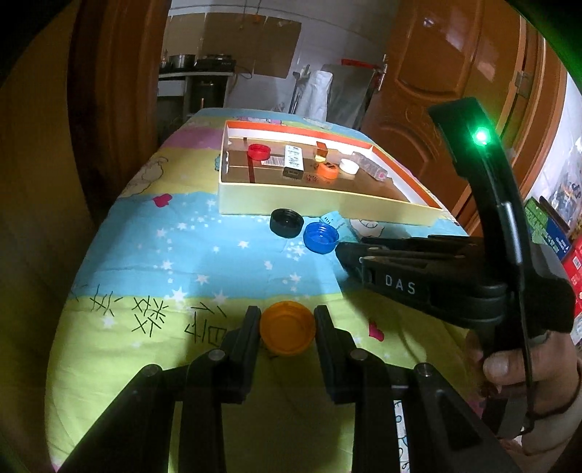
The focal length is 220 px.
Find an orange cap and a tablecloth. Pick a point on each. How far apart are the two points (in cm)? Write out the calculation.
Orange cap: pixel (287, 332), depth ~ 11.1 cm
Tablecloth: pixel (146, 255), depth ~ 14.5 cm
Offset in the image plane ~ 11.5 cm
Depth offset = 14.5 - 11.1 = 3.4 cm
Total distance = sqrt(offset in the image plane**2 + depth offset**2) = sqrt(11.5**2 + 3.4**2) = 12.0 cm
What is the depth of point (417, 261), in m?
0.10
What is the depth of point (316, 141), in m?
0.36
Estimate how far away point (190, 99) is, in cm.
132.0
